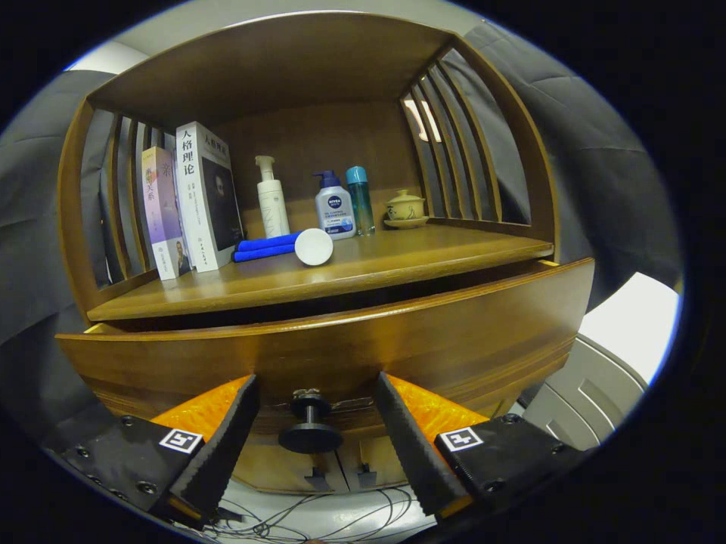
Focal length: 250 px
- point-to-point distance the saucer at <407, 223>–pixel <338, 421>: 38.8cm
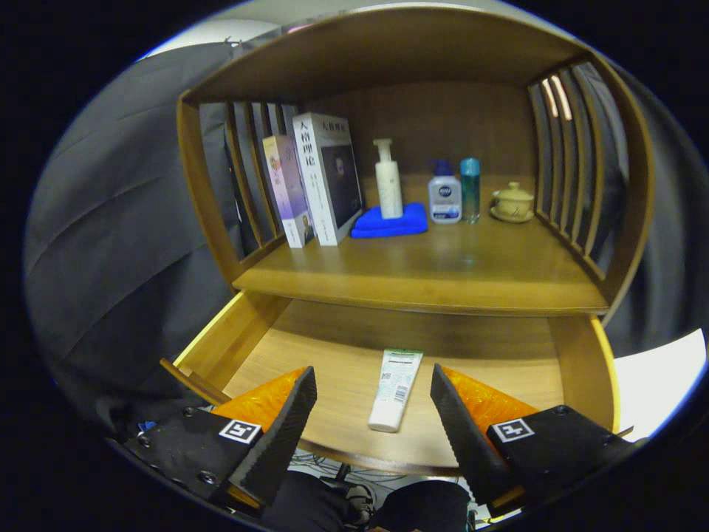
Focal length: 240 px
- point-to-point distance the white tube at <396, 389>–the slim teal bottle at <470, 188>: 39.4cm
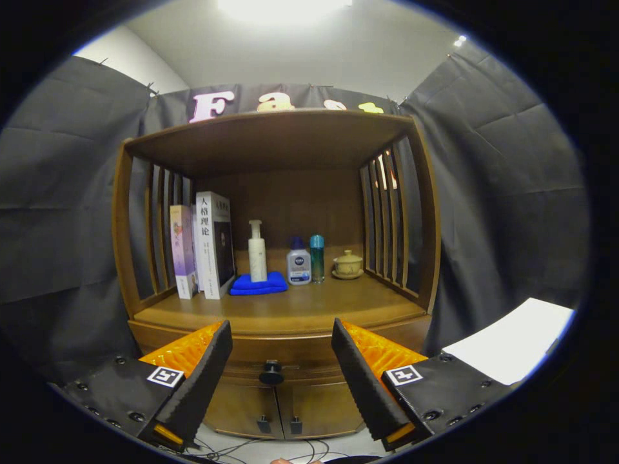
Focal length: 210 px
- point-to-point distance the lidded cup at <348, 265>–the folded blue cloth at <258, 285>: 24.1cm
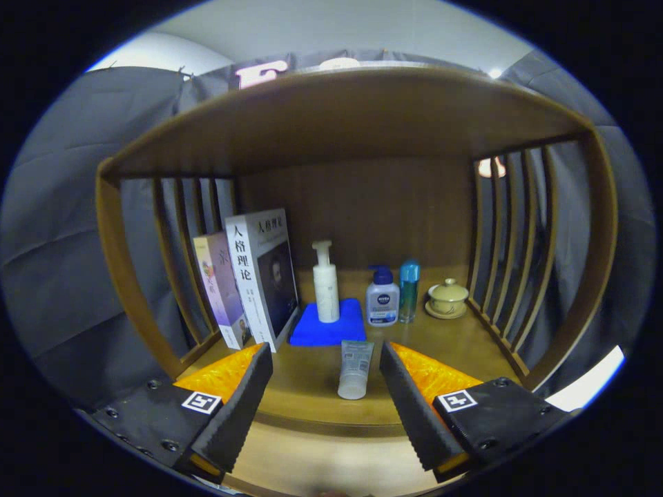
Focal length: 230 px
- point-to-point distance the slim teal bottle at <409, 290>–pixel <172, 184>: 47.5cm
